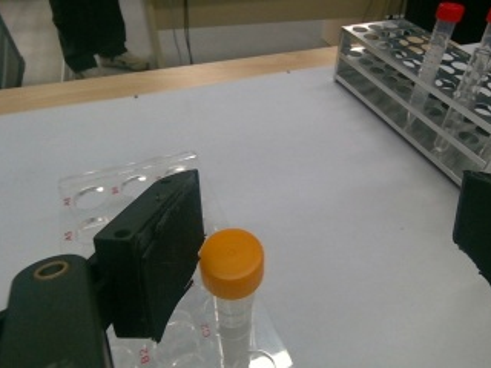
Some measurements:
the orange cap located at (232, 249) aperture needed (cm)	2.0
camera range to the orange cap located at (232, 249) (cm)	10.7
